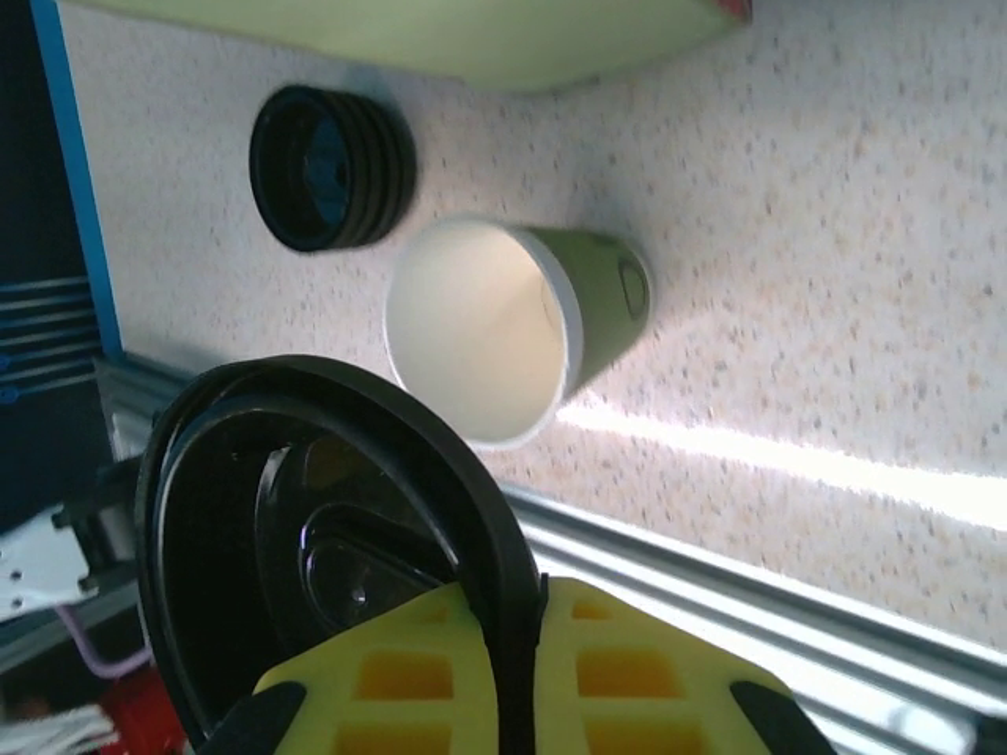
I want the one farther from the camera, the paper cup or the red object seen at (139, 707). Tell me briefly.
The red object lies farther out.

